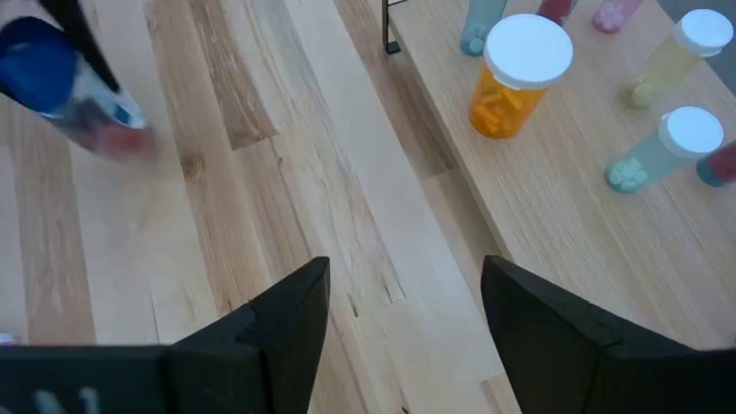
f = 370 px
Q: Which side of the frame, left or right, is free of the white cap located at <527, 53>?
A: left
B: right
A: A
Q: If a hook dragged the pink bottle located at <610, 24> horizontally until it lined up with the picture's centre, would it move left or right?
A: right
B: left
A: B
